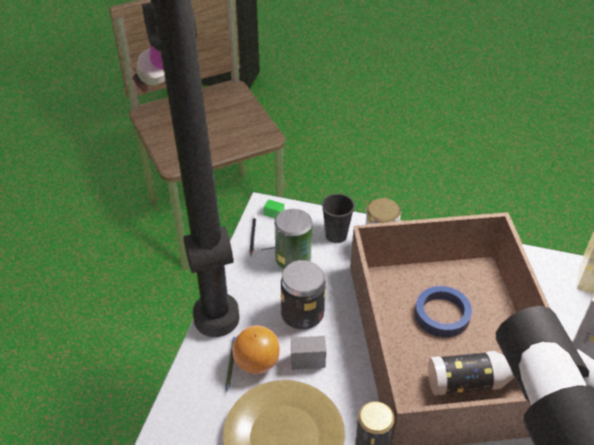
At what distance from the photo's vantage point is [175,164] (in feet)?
7.869

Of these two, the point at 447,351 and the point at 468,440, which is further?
the point at 447,351

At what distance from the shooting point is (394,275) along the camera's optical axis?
1459 millimetres

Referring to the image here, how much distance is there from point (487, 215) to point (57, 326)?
5.414 ft

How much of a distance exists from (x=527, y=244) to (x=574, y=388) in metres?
2.141

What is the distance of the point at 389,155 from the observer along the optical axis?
3.144 m

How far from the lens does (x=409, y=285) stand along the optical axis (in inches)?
56.78

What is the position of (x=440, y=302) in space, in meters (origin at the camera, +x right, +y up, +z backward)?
(0.273, -0.153, -1.412)

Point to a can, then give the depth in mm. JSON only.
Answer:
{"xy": [292, 236], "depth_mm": 1395}

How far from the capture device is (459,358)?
125.0cm

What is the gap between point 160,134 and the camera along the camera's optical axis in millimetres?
2506

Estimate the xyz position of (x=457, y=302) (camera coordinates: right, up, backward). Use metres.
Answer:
(0.303, -0.152, -1.401)

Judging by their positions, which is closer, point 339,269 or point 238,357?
point 238,357

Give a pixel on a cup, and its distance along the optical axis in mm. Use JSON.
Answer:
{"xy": [337, 223], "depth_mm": 1472}

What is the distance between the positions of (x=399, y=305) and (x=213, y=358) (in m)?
0.365

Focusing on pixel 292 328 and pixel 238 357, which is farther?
pixel 292 328

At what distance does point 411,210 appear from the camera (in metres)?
2.906

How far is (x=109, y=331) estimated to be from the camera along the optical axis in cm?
249.6

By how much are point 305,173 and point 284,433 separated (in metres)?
1.923
